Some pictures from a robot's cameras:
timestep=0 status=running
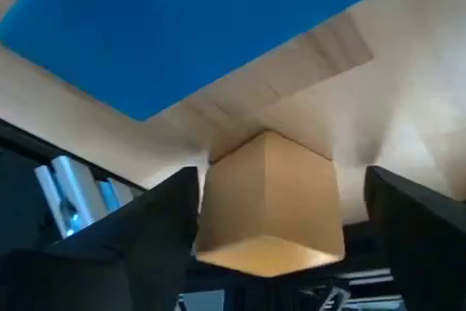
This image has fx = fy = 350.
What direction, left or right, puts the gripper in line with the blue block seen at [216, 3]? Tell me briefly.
The answer is left.
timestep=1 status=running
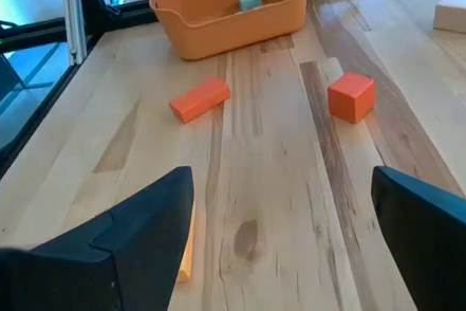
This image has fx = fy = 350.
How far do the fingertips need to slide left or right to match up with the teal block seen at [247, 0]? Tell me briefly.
Should be 2.0 cm to the left.
